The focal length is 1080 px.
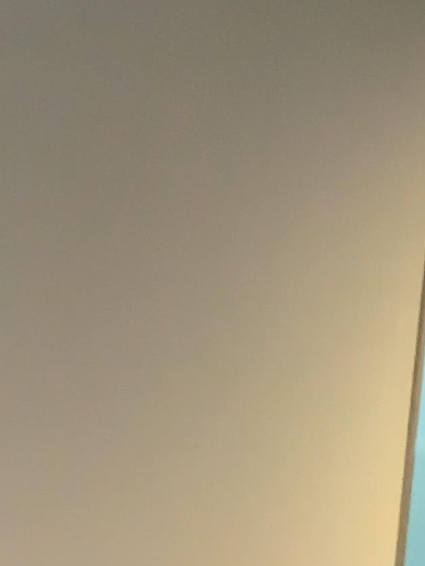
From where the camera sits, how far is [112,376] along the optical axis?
734mm

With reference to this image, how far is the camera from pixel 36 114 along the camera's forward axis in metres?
0.64

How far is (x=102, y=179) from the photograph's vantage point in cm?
69

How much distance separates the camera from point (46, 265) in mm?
665

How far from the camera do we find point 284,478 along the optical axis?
0.95 metres

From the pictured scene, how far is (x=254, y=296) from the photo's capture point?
86 cm

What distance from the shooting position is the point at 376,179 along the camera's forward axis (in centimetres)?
100

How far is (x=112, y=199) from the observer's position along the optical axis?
27.7 inches
